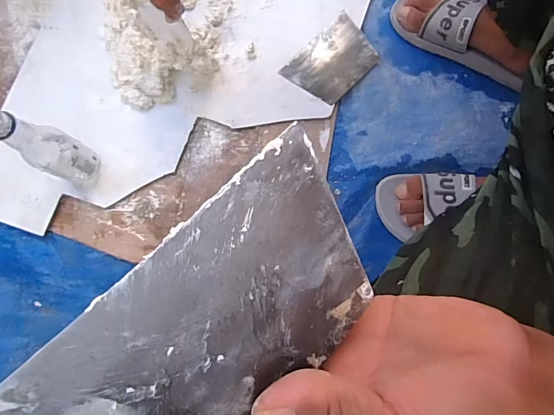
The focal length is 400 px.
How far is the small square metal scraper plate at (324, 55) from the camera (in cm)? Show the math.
Edges: (303, 90), (365, 35)
True size ~ 13.2 cm
Size in pixels = sqrt((365 - 303)**2 + (90 - 35)**2) = 83 px
Depth = focal length * true size / size in pixels = 400 * 13.2 / 83 = 63.6 cm
